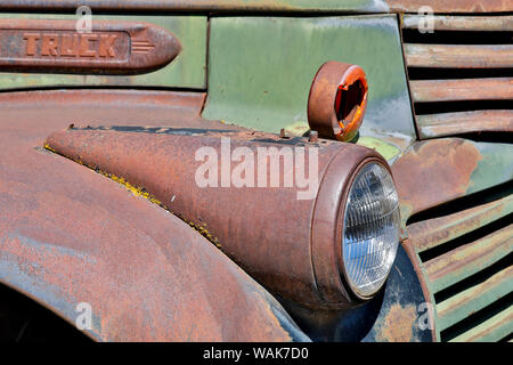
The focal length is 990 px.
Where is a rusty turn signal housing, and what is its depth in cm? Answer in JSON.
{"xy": [338, 100], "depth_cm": 132.4}
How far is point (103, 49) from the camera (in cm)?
146.8
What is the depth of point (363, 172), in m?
1.135
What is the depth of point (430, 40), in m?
1.486
